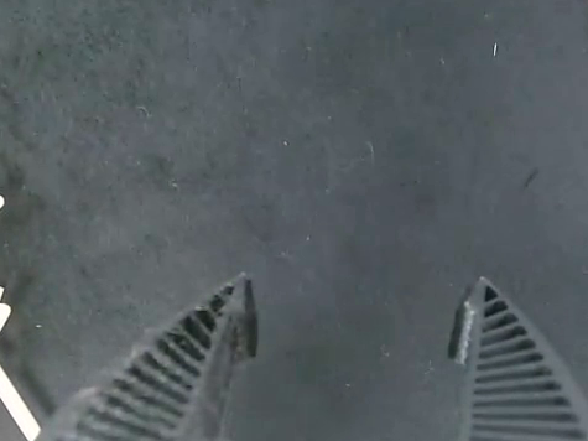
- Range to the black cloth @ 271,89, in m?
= 0.224
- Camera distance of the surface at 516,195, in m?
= 0.230
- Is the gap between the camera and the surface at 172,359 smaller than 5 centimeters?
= No.
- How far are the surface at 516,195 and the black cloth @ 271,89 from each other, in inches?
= 4.3
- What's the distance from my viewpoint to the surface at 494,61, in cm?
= 22.5
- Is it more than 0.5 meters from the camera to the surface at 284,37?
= No.
